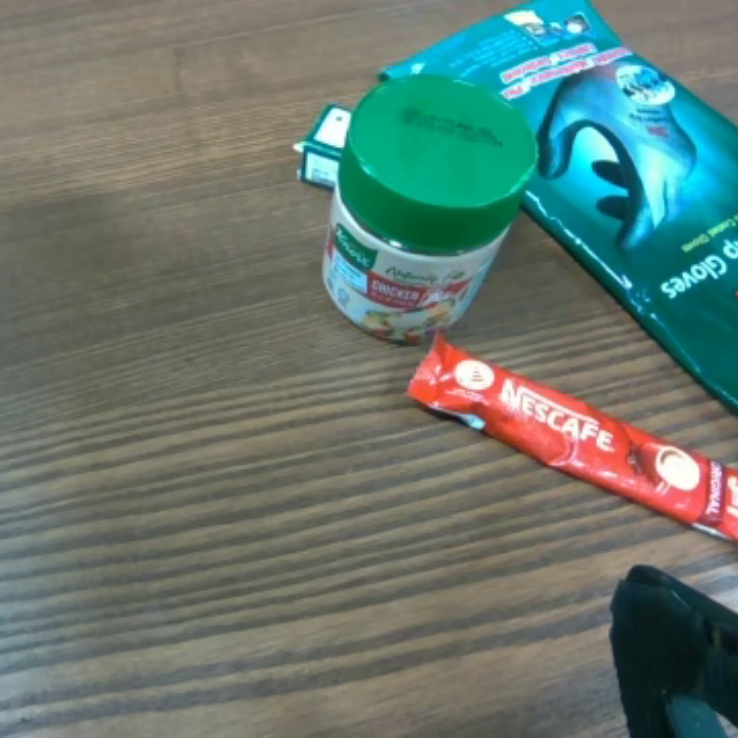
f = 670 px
Dragging the small red-and-white packet at pixel x=548, y=423 to the right in the image: toward the centre or away from the centre?

away from the centre

If the wrist turned the camera away from the small red-and-white packet at pixel x=548, y=423, would it be turning left or right?

left

